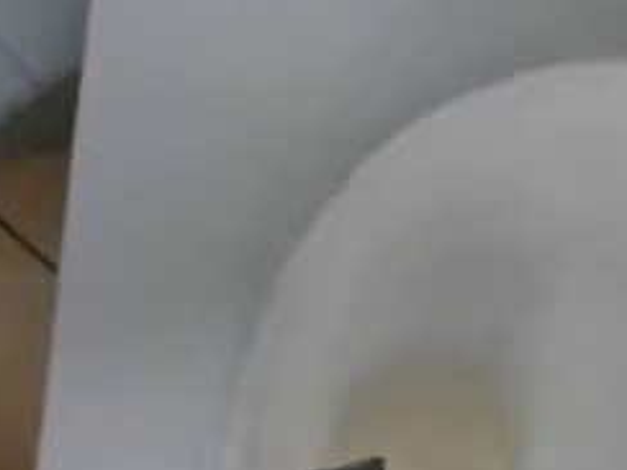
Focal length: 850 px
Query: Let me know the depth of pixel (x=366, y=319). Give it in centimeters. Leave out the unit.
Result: 34
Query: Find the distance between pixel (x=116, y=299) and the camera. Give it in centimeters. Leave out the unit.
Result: 35
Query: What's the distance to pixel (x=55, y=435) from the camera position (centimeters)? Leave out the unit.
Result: 35
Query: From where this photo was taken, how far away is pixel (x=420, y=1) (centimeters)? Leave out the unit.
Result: 35
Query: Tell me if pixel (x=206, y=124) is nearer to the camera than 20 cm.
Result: no
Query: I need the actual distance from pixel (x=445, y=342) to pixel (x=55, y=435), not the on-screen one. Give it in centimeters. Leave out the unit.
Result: 15
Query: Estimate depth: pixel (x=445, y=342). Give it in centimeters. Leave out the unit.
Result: 34
